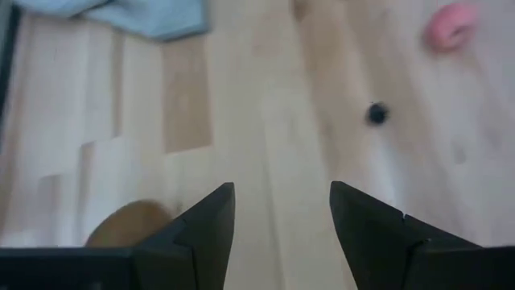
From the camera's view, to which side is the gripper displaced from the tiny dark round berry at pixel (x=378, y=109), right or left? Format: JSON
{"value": "left"}
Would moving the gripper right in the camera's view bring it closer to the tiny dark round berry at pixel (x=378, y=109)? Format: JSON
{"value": "yes"}
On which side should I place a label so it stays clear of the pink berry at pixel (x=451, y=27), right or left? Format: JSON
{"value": "left"}
